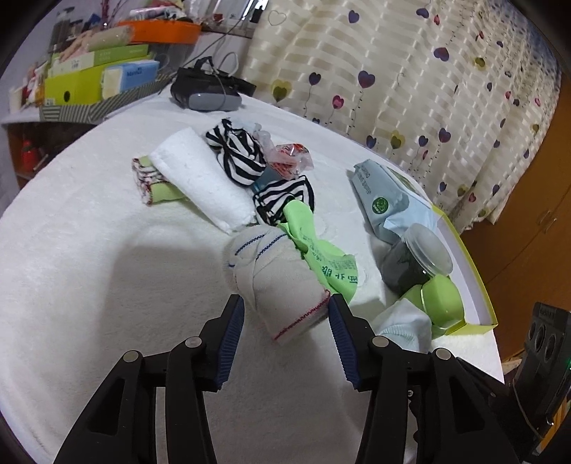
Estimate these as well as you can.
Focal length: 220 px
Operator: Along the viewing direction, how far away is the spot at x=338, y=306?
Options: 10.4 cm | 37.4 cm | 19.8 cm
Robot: 10.4 cm
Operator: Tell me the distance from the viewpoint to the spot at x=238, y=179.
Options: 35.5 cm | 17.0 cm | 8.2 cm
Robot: 17.0 cm
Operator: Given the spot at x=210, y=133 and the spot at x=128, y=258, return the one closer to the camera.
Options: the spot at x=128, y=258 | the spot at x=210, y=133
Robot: the spot at x=128, y=258
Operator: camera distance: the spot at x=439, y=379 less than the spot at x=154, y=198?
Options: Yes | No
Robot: Yes
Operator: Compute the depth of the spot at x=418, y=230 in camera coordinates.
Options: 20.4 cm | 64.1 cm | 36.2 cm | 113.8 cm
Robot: 20.4 cm
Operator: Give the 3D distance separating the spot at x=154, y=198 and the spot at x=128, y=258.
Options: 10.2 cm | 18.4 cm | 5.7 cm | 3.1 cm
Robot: 5.7 cm
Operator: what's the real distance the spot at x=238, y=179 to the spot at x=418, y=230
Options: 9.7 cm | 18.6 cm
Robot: 18.6 cm
